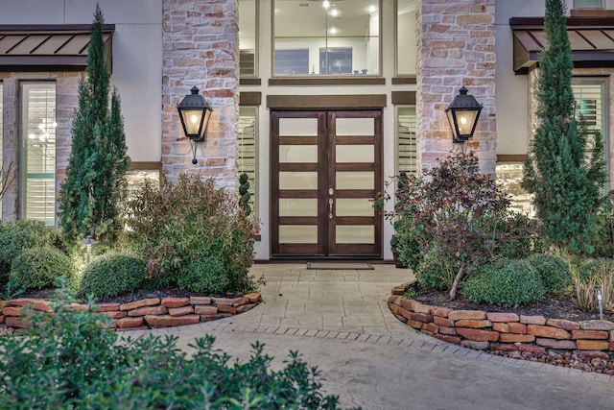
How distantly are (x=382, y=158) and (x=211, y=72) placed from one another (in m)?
3.51

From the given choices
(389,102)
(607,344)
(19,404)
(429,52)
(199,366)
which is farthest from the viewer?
(389,102)

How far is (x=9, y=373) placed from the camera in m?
1.78

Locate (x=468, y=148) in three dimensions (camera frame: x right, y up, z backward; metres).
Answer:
(1.95, 0.68, -5.88)

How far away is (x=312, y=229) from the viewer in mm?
8445

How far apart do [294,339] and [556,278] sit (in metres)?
2.47

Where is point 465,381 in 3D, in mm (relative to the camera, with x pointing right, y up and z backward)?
(1033, -1148, -3164)

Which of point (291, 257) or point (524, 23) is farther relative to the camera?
point (291, 257)

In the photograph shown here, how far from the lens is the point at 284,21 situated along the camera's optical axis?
27.4ft

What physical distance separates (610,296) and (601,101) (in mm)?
3717

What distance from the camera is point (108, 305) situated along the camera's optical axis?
4410mm

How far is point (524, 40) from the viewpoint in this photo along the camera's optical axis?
6516 millimetres

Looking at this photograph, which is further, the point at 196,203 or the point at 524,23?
the point at 524,23

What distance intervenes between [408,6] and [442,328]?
6.01 metres

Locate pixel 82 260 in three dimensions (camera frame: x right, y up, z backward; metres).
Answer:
(-2.42, -0.60, -5.25)

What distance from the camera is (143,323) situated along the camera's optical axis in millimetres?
4449

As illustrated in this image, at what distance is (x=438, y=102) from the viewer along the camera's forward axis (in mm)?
5863

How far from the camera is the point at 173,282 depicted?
16.6 ft

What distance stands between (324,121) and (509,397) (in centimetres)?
613

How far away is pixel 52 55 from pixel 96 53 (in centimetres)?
166

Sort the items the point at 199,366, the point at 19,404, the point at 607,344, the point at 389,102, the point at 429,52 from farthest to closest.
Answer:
the point at 389,102 > the point at 429,52 > the point at 607,344 > the point at 199,366 > the point at 19,404

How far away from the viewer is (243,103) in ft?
26.8

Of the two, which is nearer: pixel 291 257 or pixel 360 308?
pixel 360 308
